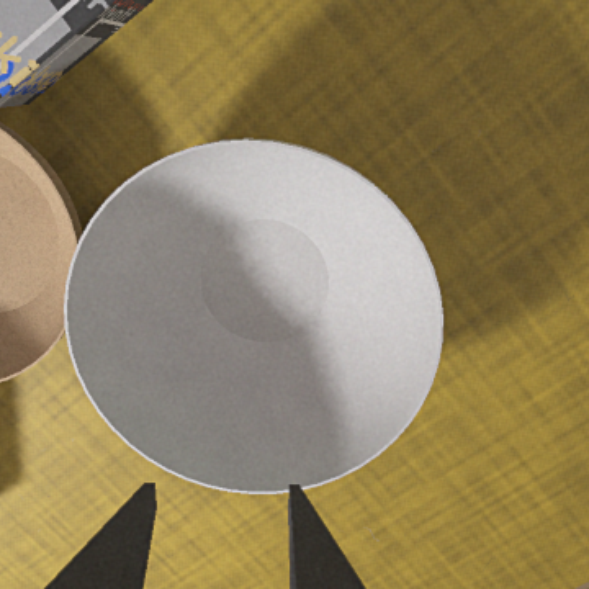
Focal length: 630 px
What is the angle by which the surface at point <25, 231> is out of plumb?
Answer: 90°
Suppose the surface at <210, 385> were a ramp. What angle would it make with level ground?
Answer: 44°
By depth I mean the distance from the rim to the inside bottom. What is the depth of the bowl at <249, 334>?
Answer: 63 mm
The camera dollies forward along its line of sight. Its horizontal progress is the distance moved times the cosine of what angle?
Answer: 71°
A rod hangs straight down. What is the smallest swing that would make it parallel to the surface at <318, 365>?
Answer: 50°
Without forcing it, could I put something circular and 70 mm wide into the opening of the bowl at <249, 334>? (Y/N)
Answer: Y
